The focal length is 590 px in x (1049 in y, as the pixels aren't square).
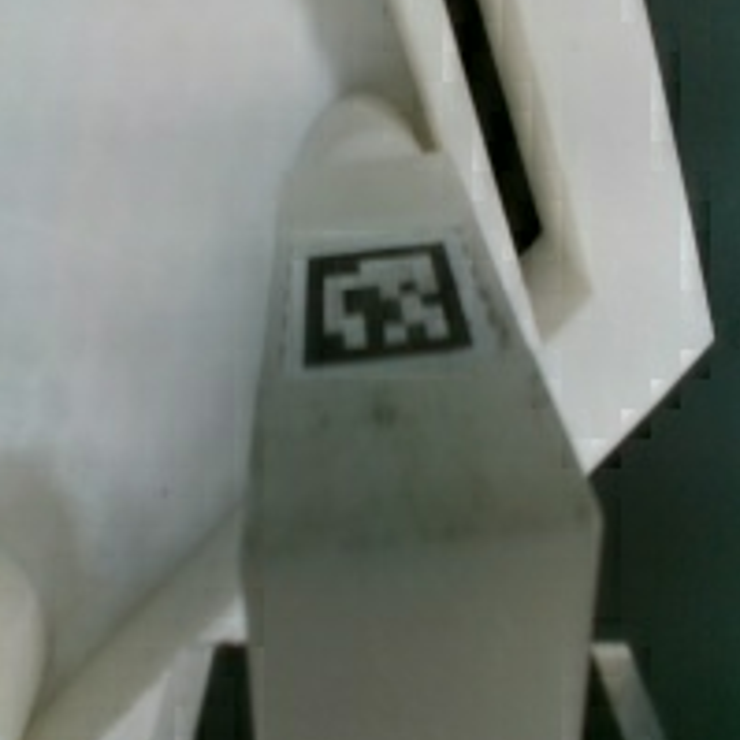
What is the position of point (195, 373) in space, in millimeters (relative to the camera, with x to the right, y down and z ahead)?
(-42, 1, 139)

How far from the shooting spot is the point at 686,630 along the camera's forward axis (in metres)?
0.168

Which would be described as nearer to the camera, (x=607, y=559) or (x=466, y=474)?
(x=466, y=474)

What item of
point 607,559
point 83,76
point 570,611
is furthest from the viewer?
point 607,559

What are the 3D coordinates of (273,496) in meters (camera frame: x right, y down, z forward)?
(-0.010, 0.008, 0.062)

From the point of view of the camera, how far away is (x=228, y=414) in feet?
0.465

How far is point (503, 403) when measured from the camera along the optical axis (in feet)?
0.226

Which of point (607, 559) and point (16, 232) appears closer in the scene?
point (16, 232)

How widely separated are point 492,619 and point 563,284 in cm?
6.9

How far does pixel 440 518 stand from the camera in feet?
0.198

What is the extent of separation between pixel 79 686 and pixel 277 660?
0.111 meters

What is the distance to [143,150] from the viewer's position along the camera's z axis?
129mm

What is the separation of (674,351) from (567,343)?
2.3cm

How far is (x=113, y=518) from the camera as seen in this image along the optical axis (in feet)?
0.473

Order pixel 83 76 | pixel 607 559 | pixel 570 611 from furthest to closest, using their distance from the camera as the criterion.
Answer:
pixel 607 559 → pixel 83 76 → pixel 570 611

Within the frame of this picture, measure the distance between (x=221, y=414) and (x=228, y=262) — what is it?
0.021m

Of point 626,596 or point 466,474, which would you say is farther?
point 626,596

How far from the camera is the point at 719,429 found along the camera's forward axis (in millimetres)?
157

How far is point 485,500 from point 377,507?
0.037ft

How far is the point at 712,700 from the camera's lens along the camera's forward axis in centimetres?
17.4

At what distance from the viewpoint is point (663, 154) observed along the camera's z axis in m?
0.115

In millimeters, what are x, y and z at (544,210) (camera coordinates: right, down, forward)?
(37, -19, 125)

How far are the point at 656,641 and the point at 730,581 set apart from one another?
0.022 m
